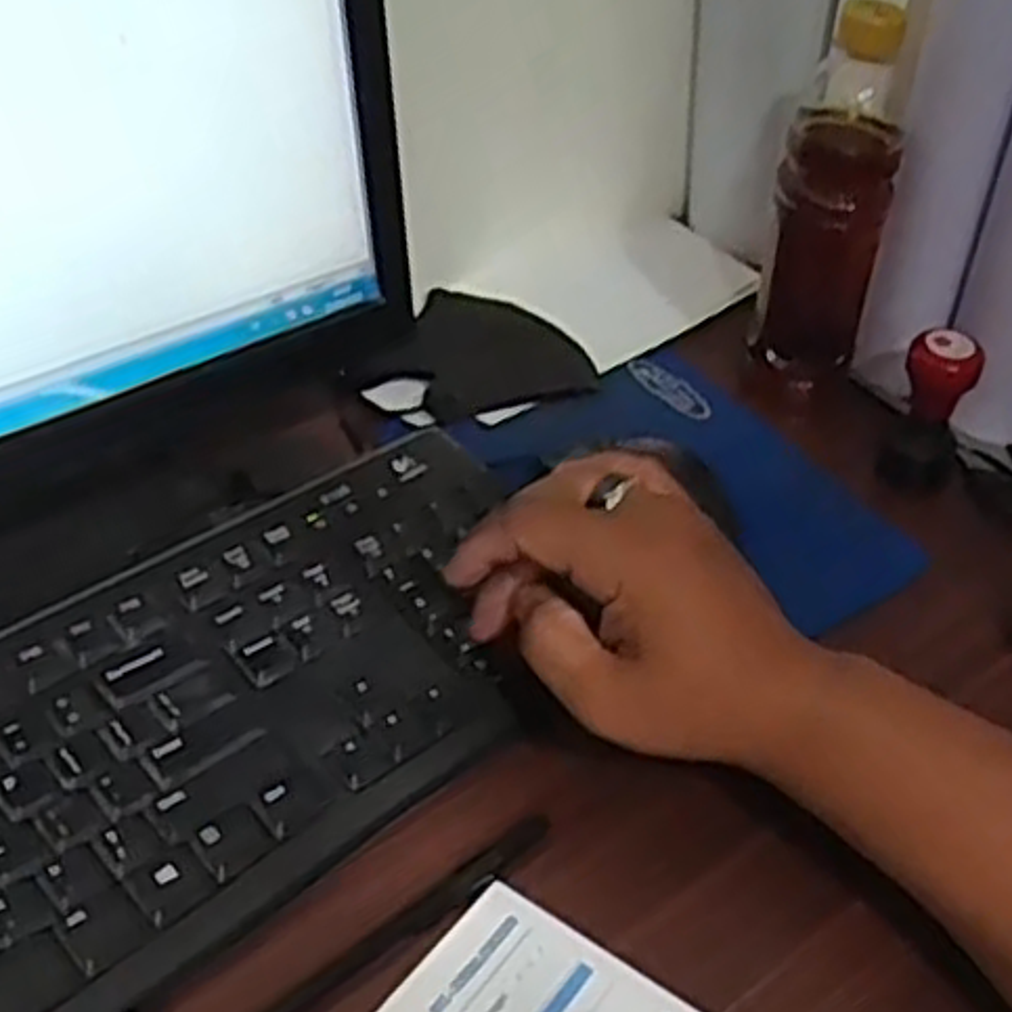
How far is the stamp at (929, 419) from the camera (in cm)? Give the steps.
Opposite edges: (952, 329), (902, 492)
Actual size ≈ 8.2 cm
Size in the image = √((952 - 902)² + (492 - 329)²) = 170 px
Focal length ≈ 1240 px
Distance from the camera = focal length · actual size / size in the image = 1240 · 8.2 / 170 = 59.8 cm
